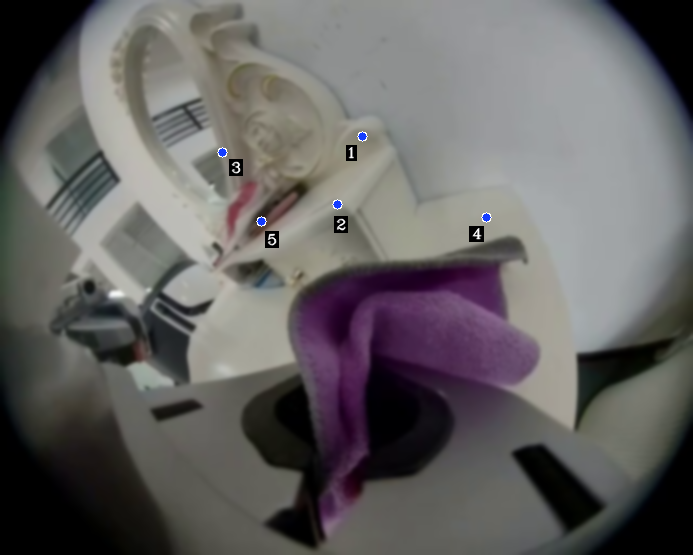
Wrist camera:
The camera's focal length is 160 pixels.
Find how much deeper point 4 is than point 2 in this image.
Approximately 4.9 cm.
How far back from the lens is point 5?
It's about 19.3 cm away.
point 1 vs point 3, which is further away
Probably point 3.
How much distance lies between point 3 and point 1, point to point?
Estimated: 24.0 cm.
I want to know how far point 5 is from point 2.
Looks like 16.0 cm.
